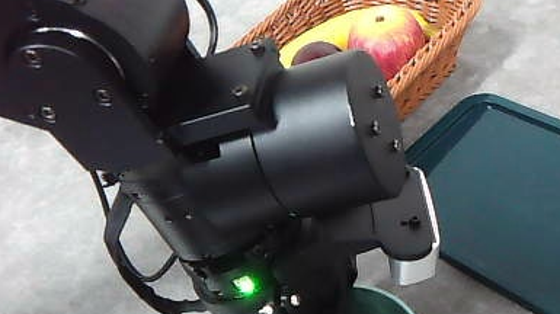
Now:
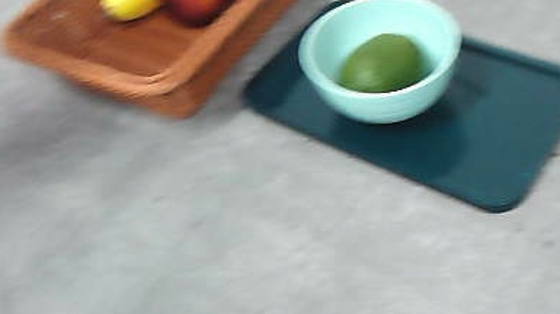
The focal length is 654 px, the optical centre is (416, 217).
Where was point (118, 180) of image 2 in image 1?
hidden
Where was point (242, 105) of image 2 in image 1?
hidden
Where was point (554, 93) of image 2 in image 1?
out of view
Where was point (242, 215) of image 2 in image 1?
out of view
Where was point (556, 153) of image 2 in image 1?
out of view
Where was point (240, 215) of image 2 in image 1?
out of view
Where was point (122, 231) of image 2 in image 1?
out of view
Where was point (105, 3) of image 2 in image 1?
hidden
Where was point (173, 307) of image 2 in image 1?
out of view
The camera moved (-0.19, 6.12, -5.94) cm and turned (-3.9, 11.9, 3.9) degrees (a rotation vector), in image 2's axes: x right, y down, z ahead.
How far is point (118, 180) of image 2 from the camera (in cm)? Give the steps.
Match in image 1: hidden, so can't triangulate
Estimated depth ≈ 53.2 cm
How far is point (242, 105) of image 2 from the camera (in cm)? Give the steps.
Match in image 1: hidden, so can't triangulate
Estimated depth ≈ 57.4 cm
